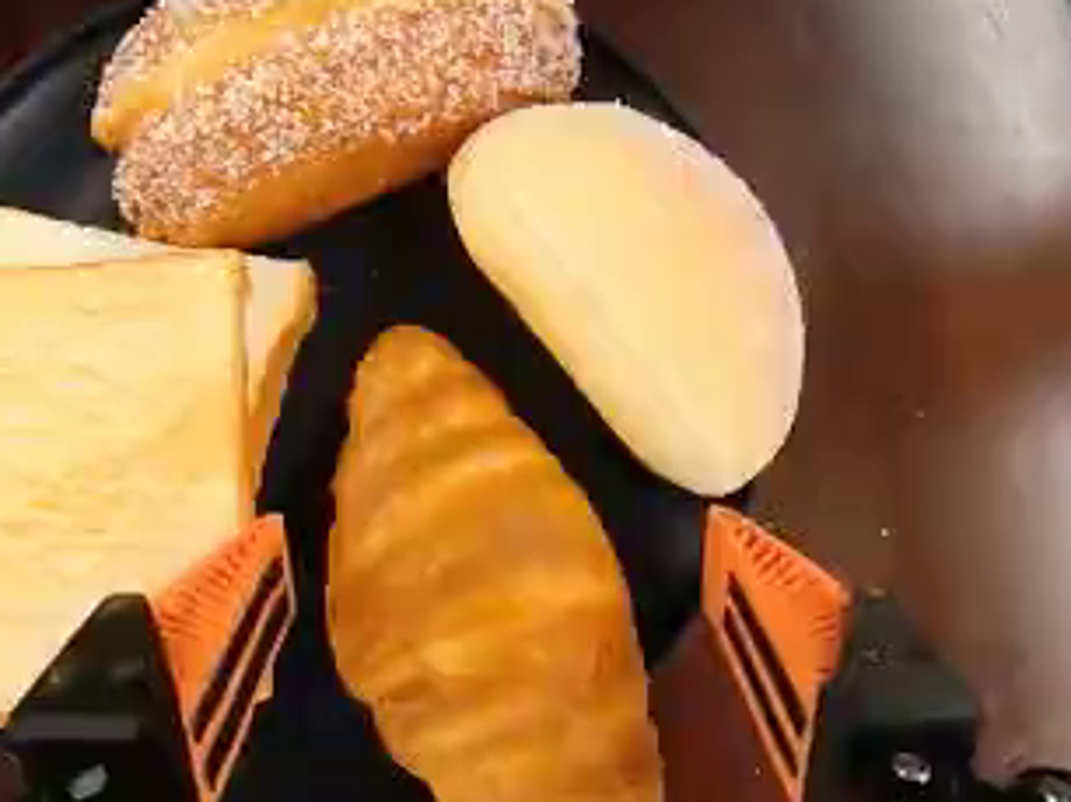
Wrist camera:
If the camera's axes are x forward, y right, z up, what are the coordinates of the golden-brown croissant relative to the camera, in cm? (17.2, -0.4, -4.7)
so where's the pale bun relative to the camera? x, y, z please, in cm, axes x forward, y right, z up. (19.5, 3.0, 2.5)
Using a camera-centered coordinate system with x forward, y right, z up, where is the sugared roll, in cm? (20.7, -4.2, 8.1)
